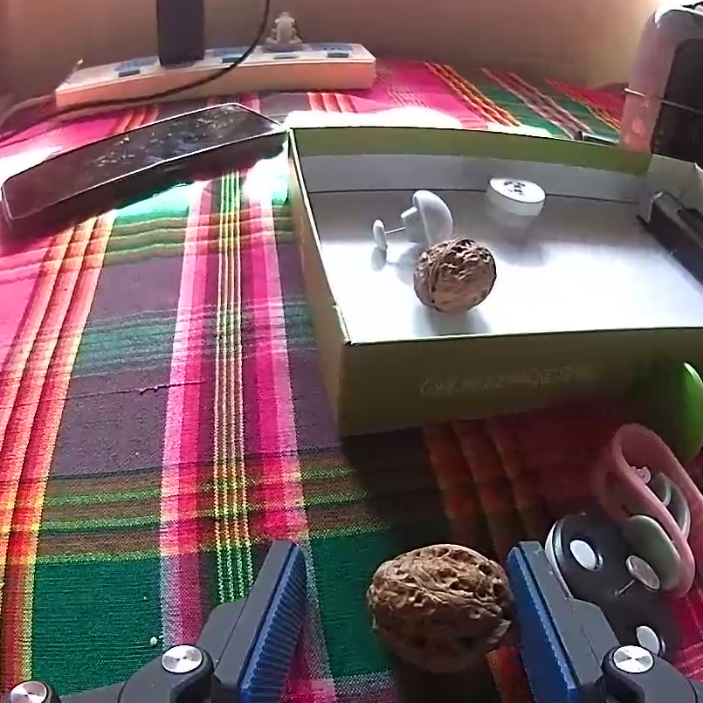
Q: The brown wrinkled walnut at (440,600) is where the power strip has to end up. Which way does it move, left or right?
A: Right
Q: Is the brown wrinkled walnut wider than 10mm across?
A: Yes
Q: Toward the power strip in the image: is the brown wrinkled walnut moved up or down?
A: Up
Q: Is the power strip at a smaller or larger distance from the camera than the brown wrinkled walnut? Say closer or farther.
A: Farther
